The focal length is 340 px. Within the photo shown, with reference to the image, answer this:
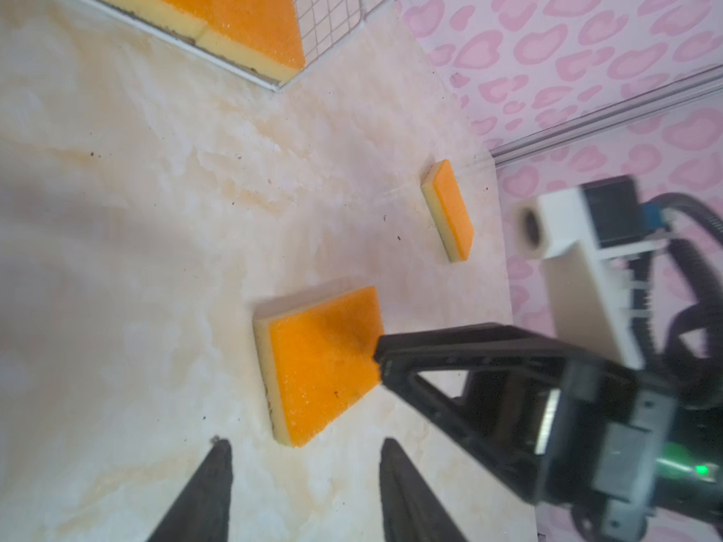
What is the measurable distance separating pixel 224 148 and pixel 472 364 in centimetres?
17.7

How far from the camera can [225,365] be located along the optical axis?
0.175 meters

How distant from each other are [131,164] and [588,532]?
0.249 metres

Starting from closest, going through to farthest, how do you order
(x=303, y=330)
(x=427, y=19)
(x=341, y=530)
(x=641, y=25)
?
(x=303, y=330), (x=341, y=530), (x=427, y=19), (x=641, y=25)

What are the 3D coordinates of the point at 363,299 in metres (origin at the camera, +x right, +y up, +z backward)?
(-0.001, -0.021, -0.260)

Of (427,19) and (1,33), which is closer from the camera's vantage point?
(1,33)

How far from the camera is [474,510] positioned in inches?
17.04

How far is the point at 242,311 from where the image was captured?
18.9cm

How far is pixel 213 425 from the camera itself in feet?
0.537

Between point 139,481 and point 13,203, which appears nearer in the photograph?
point 13,203

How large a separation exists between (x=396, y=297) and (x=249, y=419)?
0.646 ft

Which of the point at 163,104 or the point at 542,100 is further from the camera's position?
the point at 542,100

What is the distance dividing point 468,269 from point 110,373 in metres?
0.503

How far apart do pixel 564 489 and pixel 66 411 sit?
0.213m

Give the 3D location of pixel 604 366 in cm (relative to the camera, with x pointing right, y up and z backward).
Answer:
(10.4, -3.9, -16.9)

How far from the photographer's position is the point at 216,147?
0.188 metres

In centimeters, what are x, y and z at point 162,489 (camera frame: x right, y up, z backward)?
(-9.0, -9.3, -13.9)

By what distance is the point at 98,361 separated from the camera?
12.4 cm

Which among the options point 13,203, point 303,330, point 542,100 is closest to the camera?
point 13,203

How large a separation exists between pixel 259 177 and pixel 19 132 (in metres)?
0.123

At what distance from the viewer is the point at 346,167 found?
304 mm

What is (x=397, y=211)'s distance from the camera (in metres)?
0.378

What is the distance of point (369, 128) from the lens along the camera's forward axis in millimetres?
351
